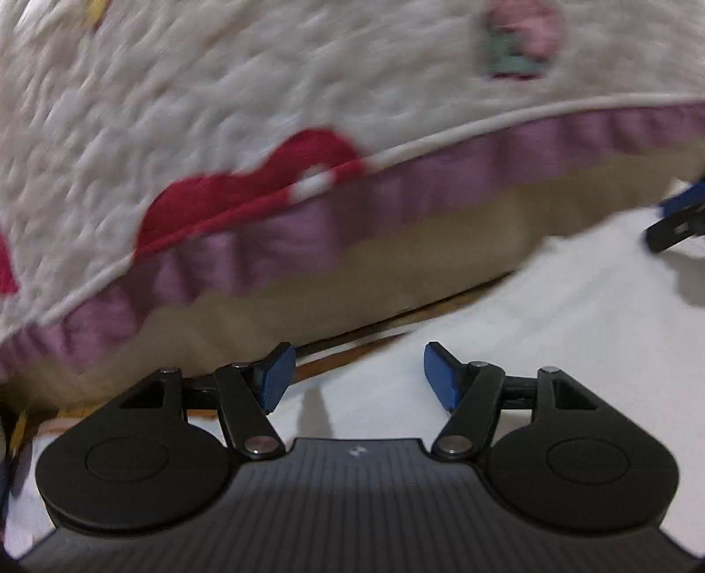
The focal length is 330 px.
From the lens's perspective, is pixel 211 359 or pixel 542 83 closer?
pixel 542 83

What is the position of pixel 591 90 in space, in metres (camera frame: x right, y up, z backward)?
(0.198, 0.156, -0.193)

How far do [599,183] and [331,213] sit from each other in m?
0.26

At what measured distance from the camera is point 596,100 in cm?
19.7

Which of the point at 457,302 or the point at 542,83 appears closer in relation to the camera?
the point at 542,83

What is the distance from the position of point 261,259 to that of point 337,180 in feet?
0.24

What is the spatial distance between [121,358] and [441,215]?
0.33 m

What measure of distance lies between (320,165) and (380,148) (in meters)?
0.04

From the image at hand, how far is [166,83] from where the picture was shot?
15.3 cm

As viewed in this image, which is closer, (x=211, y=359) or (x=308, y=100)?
(x=308, y=100)

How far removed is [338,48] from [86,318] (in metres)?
0.26

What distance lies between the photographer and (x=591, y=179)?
243 millimetres

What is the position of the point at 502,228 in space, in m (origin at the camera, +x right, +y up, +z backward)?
(0.121, 0.038, -0.255)

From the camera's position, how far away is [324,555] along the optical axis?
0.04 meters

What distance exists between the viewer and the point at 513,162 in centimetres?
22.1

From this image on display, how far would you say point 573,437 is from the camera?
0.177ft

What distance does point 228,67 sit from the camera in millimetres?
158

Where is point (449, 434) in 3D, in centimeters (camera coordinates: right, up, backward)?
(2.0, -3.5, -6.4)

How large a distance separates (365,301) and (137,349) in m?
0.22

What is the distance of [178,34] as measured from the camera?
13.9 centimetres

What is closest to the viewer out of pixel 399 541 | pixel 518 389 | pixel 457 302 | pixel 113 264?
pixel 399 541

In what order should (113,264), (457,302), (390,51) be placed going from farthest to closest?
(457,302)
(113,264)
(390,51)

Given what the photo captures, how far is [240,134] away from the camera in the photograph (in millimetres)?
179
